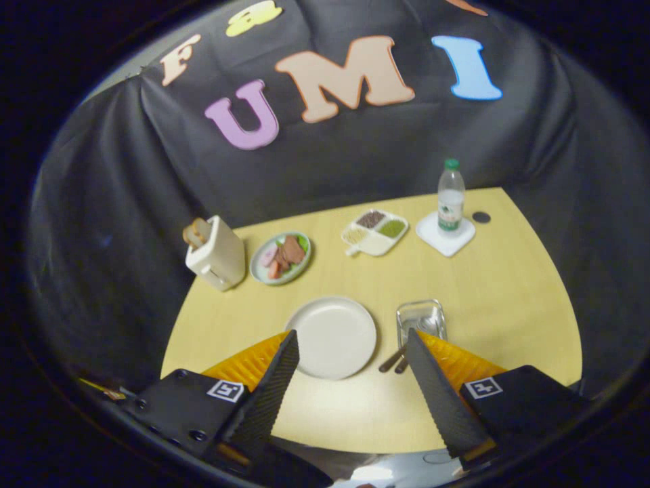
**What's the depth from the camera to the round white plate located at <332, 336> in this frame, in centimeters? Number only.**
42.4

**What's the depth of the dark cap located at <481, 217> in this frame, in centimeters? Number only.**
52.6

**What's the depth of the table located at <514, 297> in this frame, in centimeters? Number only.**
32.2

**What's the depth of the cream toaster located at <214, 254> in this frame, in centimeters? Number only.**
57.7

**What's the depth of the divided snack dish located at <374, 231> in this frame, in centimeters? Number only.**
62.4

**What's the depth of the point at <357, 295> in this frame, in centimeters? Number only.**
49.0

